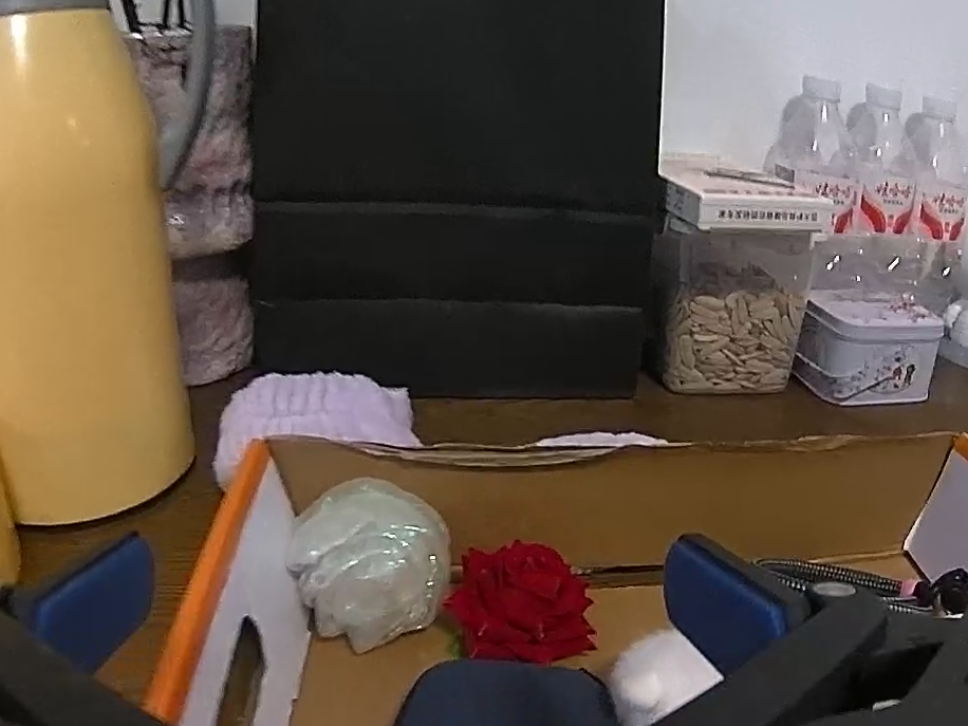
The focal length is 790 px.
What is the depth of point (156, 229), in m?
0.376
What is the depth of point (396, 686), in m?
0.277
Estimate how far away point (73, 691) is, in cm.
7.0
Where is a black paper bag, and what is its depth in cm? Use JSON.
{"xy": [459, 142], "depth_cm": 46.7}
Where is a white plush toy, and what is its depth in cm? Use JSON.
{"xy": [659, 670], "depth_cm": 22.2}
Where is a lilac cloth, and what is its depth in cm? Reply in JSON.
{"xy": [316, 411], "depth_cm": 37.9}
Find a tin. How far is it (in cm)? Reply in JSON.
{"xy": [871, 353], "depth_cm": 48.5}
